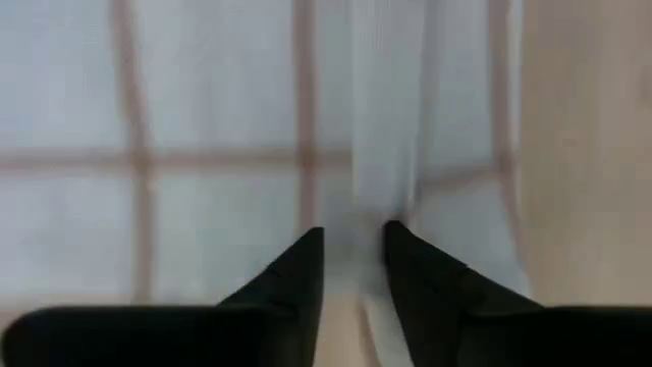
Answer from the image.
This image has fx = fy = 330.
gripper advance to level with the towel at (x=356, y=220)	1.3 cm.
